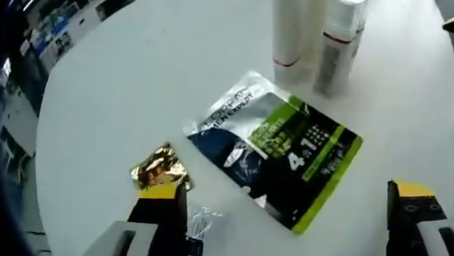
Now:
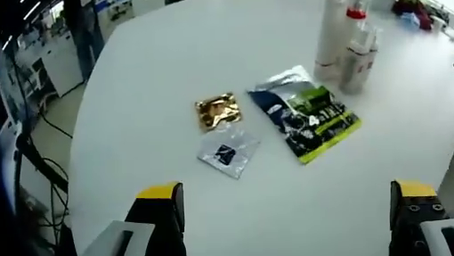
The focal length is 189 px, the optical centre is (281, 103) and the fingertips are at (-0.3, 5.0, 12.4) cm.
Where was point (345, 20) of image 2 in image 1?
out of view
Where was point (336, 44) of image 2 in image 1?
[302, 28]
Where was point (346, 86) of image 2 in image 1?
[328, 89]
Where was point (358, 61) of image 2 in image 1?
[343, 52]
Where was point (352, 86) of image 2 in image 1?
[334, 87]
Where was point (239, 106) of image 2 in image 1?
[185, 164]
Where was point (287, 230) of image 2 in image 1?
out of view
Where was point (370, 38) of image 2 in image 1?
[356, 14]
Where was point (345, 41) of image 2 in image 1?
[316, 23]
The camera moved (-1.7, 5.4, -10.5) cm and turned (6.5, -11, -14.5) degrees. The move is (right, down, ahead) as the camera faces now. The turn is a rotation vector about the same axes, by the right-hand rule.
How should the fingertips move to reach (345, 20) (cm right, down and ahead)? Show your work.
Same point in image 1: out of view, so can't triangulate
Depth ≈ 27.1 cm
Right of the camera ≈ 10.4 cm
Down from the camera ≈ -13.3 cm
Offset = (right, down, depth) − fingertips = (10.4, -13.3, 27.1) − (-0.3, 5.0, 12.4) = (10.7, -18.3, 14.7) cm
Would the fingertips close on that exact spot? no
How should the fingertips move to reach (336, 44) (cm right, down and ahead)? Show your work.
Same point in image 1: (302, 28)
Lens distortion: too large to triangulate
Depth ≈ 29.0 cm
Right of the camera ≈ 9.1 cm
Down from the camera ≈ -9.7 cm
Offset = (right, down, depth) − fingertips = (9.1, -9.7, 29.0) − (-0.3, 5.0, 12.4) = (9.4, -14.7, 16.6) cm
Would the fingertips close on that exact spot? no
